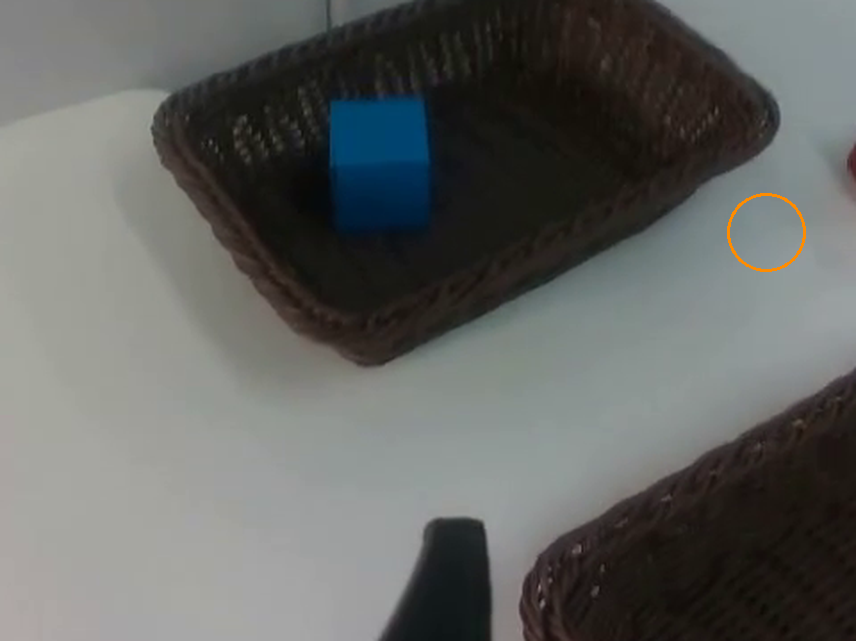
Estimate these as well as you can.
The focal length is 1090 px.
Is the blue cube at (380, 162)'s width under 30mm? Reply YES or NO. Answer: NO
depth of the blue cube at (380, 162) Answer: about 541mm
